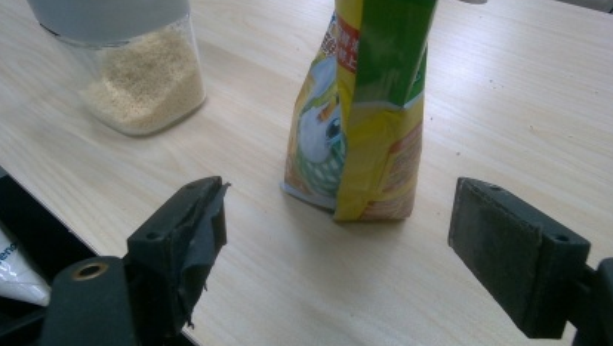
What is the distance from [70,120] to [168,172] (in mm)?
95

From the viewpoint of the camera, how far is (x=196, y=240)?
77 mm

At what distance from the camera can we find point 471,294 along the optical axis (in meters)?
0.157

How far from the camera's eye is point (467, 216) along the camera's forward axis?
92mm

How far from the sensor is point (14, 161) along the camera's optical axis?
0.654 ft

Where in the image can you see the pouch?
[360, 113]

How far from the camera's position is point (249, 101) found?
0.250 meters

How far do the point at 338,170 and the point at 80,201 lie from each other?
149 millimetres

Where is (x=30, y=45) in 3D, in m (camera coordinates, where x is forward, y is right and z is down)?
(0.296, -0.255, -0.118)

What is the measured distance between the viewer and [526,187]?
0.672 ft

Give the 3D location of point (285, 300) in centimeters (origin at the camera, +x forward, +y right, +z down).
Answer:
(15.0, -1.0, 6.0)

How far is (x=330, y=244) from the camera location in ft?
0.560

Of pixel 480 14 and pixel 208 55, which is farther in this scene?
pixel 480 14

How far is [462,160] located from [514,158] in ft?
0.124

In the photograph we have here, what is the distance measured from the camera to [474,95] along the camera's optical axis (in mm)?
268

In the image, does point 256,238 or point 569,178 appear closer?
point 256,238

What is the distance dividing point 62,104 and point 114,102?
0.074 m

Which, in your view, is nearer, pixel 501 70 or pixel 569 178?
pixel 569 178
